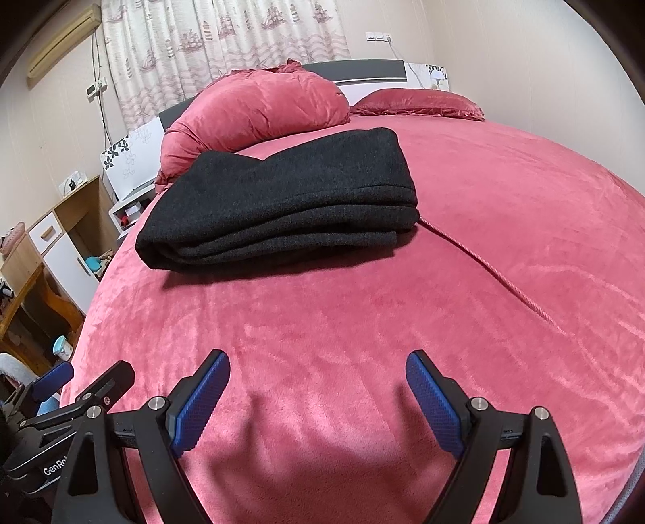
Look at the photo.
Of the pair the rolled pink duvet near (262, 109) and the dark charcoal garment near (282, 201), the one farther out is the rolled pink duvet.
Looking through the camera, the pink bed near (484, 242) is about 20.7 centimetres away.
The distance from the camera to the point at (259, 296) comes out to 22.2 centimetres.
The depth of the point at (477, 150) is 39.9 centimetres.
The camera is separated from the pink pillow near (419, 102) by 87.4 centimetres.
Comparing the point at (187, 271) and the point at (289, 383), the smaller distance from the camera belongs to the point at (289, 383).
